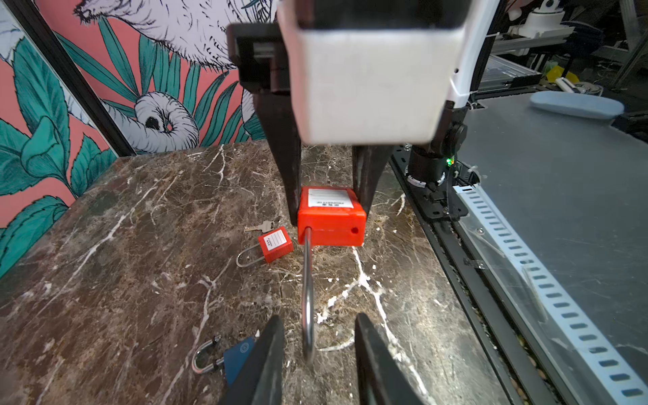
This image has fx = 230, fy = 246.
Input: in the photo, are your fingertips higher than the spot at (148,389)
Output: Yes.
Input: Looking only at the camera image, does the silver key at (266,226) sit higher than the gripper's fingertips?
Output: Yes.
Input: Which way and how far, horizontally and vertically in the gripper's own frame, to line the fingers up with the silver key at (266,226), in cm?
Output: 8.4 cm left; 13.8 cm down.
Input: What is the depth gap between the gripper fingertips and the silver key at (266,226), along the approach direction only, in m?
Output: 0.275 m.
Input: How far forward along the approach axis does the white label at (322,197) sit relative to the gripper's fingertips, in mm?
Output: 65 mm.
